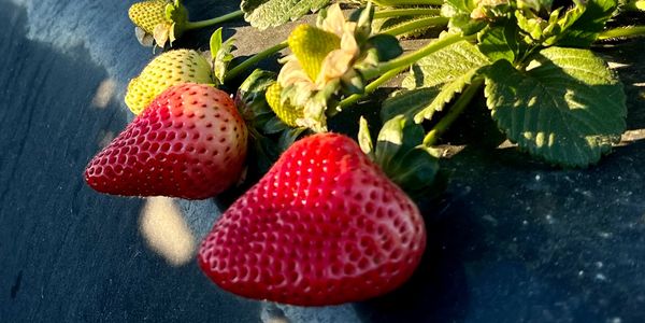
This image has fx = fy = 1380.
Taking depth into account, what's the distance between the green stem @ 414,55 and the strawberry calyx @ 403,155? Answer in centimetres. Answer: 4.0 cm
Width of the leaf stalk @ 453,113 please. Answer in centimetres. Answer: 0.3 cm
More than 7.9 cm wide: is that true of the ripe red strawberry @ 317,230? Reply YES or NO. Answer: NO
